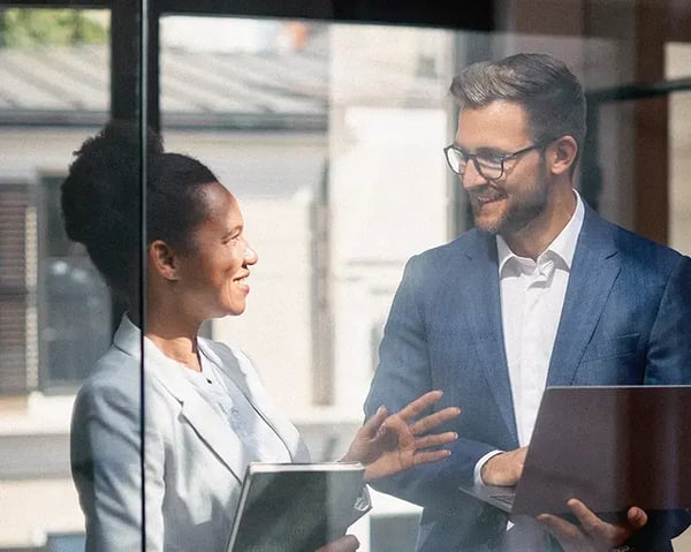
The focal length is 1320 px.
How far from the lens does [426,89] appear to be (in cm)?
315

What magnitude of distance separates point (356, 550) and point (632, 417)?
2.51 ft

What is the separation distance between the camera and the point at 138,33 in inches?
122

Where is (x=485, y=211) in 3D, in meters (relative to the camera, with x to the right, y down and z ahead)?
(0.34, -0.16, 3.19)

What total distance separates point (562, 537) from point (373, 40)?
1.32 metres

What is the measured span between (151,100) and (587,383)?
1.26m

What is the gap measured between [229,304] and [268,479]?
1.43 feet

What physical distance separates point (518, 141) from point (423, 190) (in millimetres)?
274

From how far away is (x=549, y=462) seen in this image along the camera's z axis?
325 cm

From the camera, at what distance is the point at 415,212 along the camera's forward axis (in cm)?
315

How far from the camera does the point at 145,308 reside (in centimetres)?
314

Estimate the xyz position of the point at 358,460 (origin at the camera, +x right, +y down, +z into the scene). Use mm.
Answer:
(32, 446, 3189)

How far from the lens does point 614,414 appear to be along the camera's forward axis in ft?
10.7

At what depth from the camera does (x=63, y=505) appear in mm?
3148

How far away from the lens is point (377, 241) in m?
3.14

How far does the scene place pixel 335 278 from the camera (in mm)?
3129

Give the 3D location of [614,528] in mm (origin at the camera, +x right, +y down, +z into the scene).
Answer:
(680, 638, 3330)

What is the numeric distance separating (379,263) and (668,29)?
956mm
